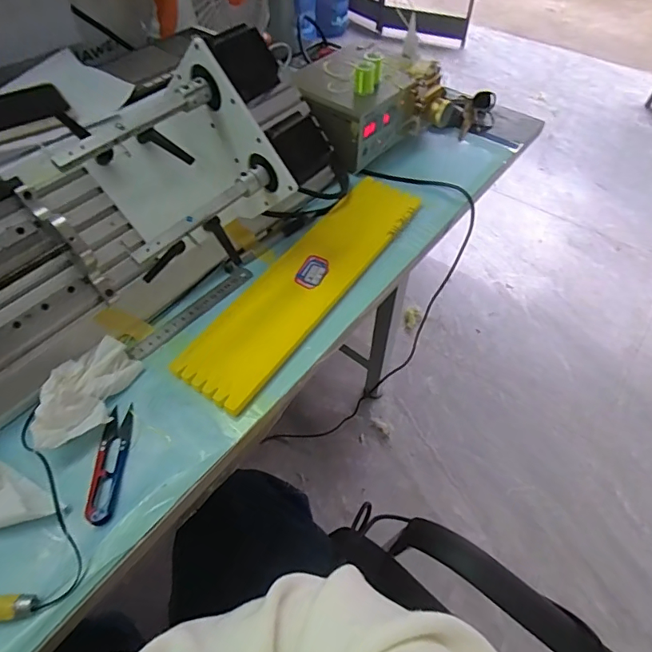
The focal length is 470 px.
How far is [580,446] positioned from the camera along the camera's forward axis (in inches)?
46.56

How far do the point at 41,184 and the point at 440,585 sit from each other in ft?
3.336

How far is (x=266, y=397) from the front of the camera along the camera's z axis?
1.393ft

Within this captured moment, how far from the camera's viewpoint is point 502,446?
3.784ft

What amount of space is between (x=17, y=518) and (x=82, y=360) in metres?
0.137

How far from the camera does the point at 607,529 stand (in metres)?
1.077

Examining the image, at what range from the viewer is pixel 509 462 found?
1.129 m

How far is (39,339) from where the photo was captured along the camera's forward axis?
15.86 inches

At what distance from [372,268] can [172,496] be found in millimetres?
306

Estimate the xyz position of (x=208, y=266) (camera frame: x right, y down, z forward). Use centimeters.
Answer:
(-12.8, -6.5, 51.0)

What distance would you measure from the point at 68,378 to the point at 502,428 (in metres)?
1.044

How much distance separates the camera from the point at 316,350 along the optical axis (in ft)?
1.501

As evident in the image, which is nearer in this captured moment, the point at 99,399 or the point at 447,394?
the point at 99,399

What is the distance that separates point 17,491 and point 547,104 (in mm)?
2752

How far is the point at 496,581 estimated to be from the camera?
45.6cm

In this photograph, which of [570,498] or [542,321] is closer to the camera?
[570,498]

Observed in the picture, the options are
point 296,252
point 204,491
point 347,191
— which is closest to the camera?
point 204,491

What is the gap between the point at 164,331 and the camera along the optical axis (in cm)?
46.9

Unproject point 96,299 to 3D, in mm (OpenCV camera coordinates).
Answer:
(-214, -25, 433)

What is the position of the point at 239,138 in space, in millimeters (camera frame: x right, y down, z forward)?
(-79, -171, 424)

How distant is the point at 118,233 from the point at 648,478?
1.297 m

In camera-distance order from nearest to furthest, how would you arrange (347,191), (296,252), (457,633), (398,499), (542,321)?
1. (457,633)
2. (296,252)
3. (347,191)
4. (398,499)
5. (542,321)

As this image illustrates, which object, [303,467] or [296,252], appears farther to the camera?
[303,467]
